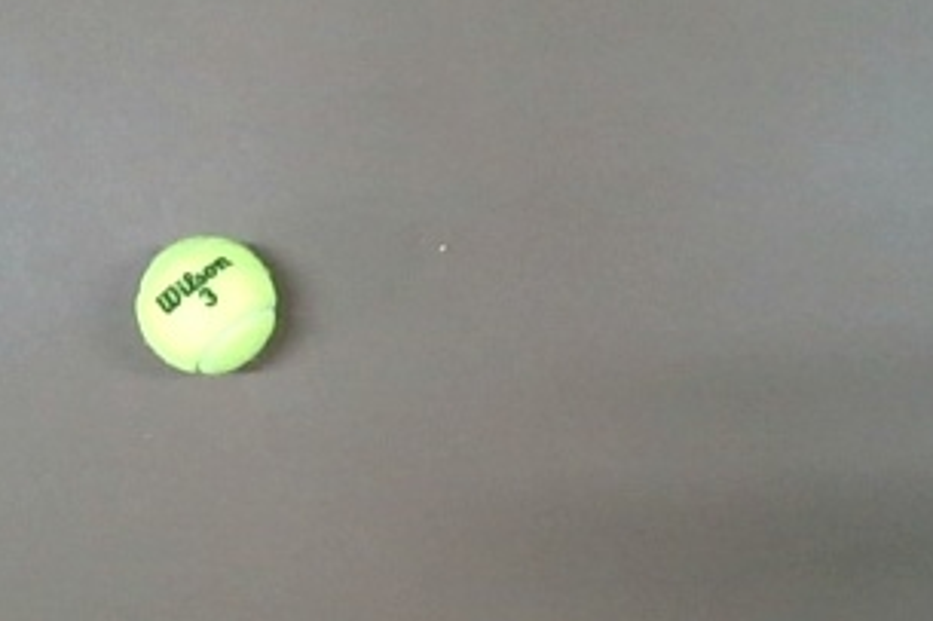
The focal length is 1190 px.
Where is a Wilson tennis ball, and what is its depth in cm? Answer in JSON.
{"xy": [206, 307], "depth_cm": 56.5}
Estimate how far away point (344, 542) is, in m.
0.624
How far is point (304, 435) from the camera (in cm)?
62.5
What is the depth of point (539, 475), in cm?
61.9
